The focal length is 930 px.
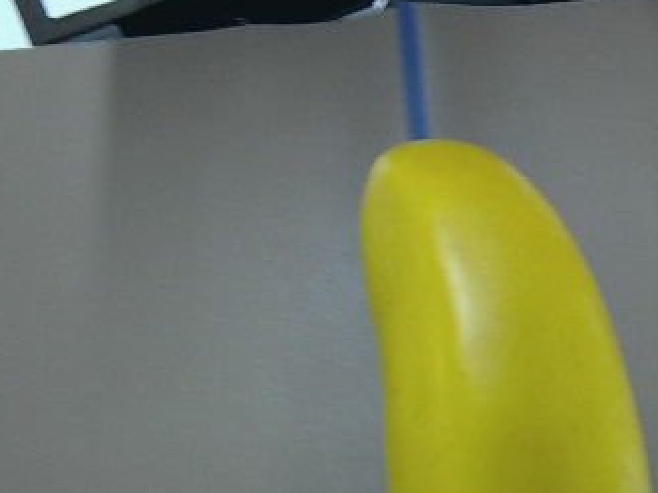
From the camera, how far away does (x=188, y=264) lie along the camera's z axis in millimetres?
469

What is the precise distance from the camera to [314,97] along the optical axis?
1.686 feet

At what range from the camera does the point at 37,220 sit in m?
0.50

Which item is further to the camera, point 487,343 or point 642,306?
point 642,306

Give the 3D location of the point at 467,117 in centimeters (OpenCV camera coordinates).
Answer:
(7.4, -6.8, 49.3)

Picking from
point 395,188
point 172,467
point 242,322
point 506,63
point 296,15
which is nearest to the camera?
point 395,188

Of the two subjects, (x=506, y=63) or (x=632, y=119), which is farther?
(x=506, y=63)

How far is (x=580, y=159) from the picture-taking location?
468 millimetres

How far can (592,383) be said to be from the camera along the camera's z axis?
135 millimetres

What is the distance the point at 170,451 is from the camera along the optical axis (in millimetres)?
419

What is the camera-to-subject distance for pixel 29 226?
1.624 ft

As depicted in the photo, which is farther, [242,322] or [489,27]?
[489,27]

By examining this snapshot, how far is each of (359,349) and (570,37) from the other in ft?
0.71

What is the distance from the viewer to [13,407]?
1.450 ft

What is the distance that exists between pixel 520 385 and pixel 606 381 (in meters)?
0.01

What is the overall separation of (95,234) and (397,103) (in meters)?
0.17

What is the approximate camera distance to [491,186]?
0.526 feet

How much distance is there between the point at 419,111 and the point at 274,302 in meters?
0.13

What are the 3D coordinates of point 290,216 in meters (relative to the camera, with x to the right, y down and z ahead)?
(-0.019, -0.015, 0.476)

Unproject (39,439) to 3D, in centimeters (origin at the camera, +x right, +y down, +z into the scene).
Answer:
(-13.0, 8.8, 43.1)

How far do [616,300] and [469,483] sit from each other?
317 mm

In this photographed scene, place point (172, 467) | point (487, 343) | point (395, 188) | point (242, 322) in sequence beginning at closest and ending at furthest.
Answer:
point (487, 343), point (395, 188), point (172, 467), point (242, 322)

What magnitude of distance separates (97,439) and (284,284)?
0.364 ft
